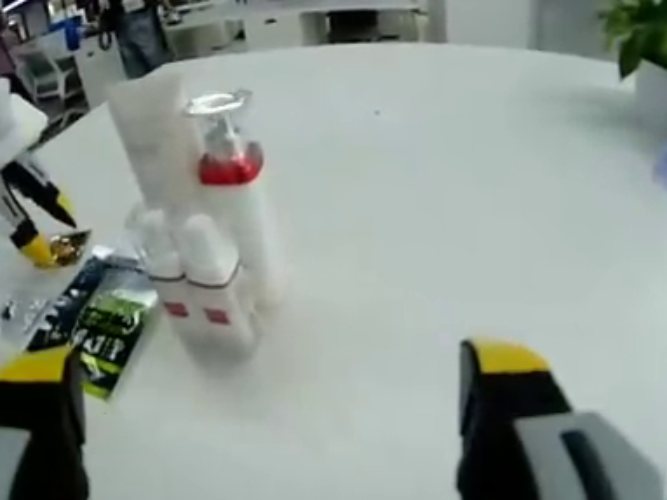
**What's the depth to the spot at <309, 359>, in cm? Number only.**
25.3

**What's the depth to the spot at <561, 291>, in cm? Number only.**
27.5

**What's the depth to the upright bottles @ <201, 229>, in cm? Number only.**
18.7

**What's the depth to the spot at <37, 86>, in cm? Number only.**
239.3

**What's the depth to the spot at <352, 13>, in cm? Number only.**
271.0

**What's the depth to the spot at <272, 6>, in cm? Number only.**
239.5

